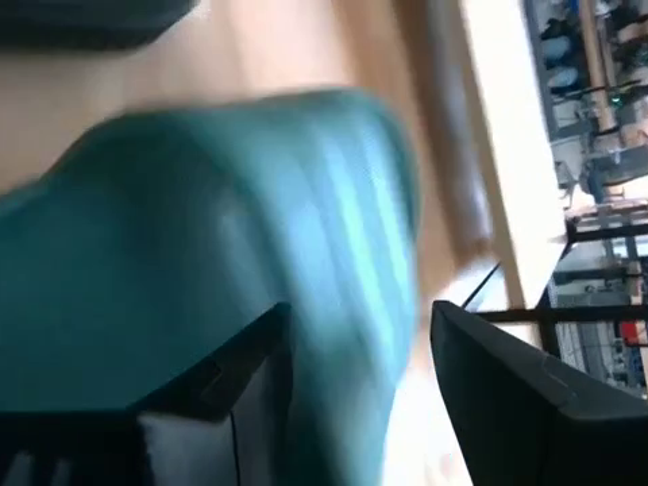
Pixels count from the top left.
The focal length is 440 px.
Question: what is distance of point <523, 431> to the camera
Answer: 66mm

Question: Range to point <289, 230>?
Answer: 125mm

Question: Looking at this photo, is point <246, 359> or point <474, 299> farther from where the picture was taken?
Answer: point <474, 299>

